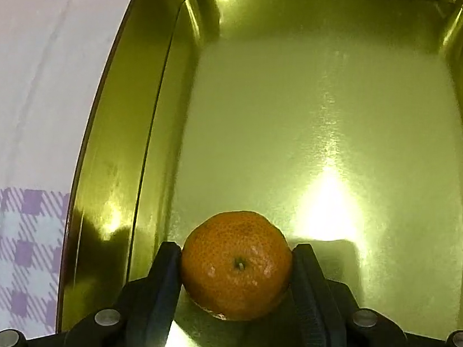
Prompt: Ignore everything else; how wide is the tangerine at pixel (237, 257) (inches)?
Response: 1.4 inches

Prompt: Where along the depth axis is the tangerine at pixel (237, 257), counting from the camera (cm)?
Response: 10.4 centimetres

